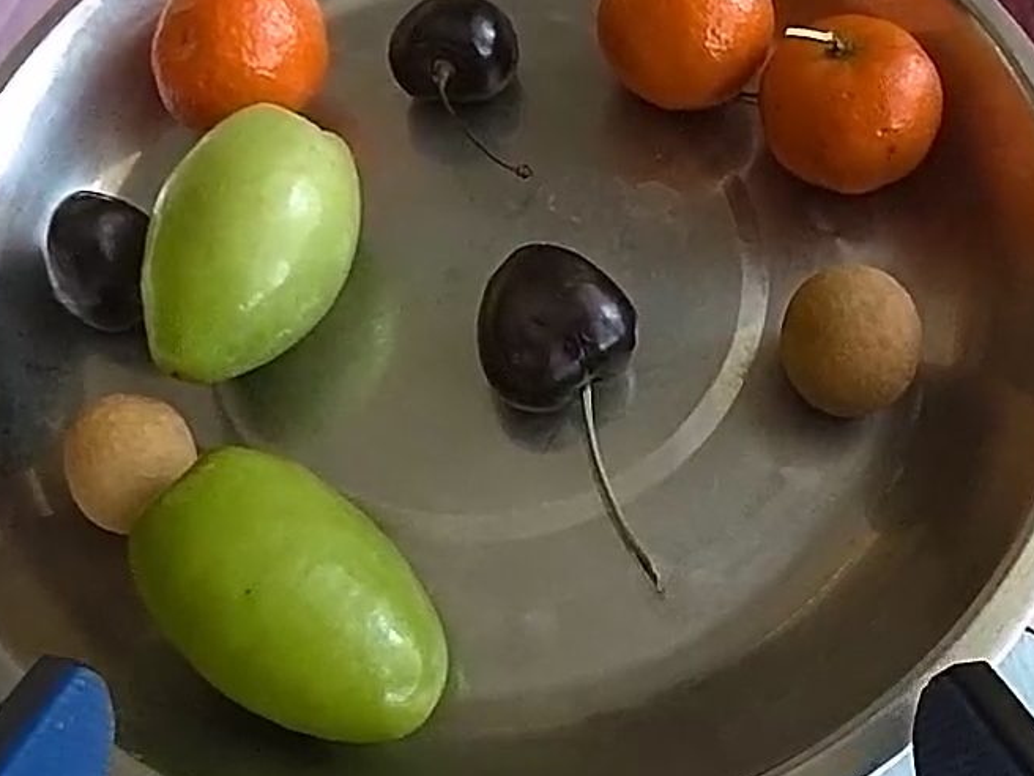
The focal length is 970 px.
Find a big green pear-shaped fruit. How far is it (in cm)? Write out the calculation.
Location: (264, 204)
Endpoints: (215, 382), (286, 110)
Apparent span = sqrt((286 - 215)**2 + (382 - 110)**2) = 281 px
Physical span ~ 5.2 cm
Distance = focal length * physical span / apparent span = 970 * 5.2 / 281 = 18.0 cm
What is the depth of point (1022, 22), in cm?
20.6
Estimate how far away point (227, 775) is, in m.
0.130
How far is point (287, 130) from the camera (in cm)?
17.2
